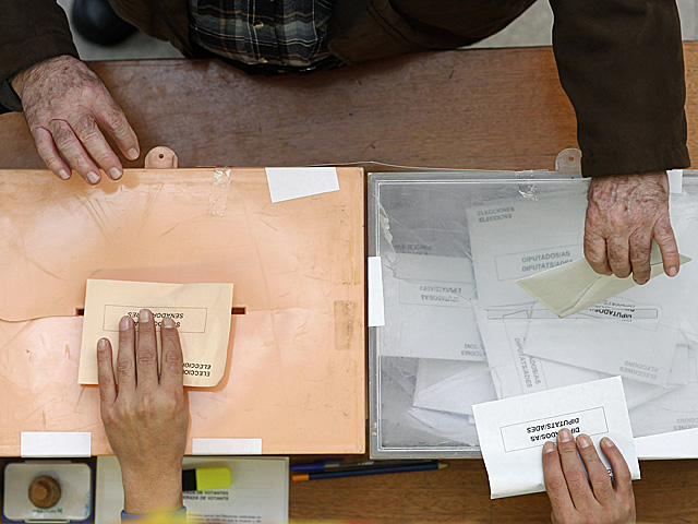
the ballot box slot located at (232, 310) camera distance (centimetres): 102.3
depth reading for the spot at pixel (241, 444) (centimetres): 101.1
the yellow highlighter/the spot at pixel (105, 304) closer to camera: spot at pixel (105, 304)
